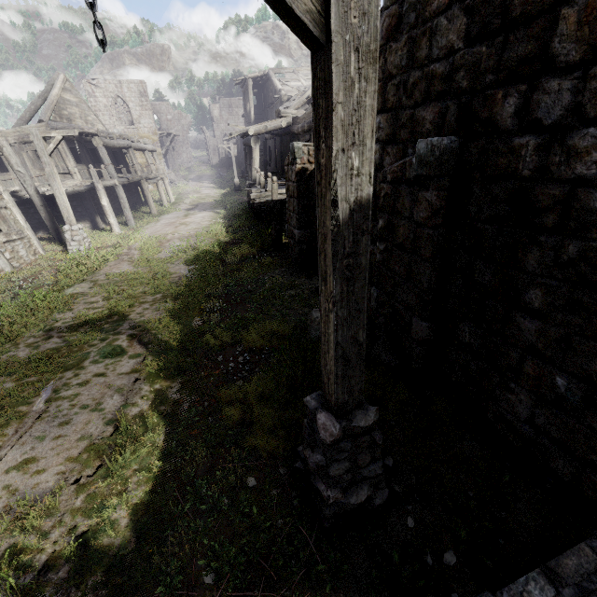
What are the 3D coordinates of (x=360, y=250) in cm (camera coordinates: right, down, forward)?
(43, -34, 208)

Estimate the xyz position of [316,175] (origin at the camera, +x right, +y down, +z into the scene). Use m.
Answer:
(0.12, -0.84, 2.04)

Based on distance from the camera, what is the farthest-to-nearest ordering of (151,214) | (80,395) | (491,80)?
(151,214) → (80,395) → (491,80)

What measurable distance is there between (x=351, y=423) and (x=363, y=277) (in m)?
1.36

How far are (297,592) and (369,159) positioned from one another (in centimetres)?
344

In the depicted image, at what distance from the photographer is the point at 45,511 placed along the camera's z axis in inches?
118

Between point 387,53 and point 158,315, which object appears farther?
point 158,315

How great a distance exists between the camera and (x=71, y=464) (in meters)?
3.59

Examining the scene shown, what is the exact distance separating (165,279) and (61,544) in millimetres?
7077

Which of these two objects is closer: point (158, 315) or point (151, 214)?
point (158, 315)

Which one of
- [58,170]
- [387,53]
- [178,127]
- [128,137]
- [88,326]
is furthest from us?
[178,127]

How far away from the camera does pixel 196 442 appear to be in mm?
3939

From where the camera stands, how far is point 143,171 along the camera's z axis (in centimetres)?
2308

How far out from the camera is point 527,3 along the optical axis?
2.47m

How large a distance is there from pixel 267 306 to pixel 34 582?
17.3 ft

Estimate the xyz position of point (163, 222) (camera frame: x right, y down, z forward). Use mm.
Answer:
(-8072, -4553, 17875)

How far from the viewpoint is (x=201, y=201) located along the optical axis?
26891mm

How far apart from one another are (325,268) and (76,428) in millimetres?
4237

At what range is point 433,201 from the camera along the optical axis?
3529 mm

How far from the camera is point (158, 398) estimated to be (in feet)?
15.0

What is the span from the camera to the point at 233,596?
257cm

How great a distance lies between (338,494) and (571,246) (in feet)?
9.90

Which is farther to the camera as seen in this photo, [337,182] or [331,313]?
[331,313]
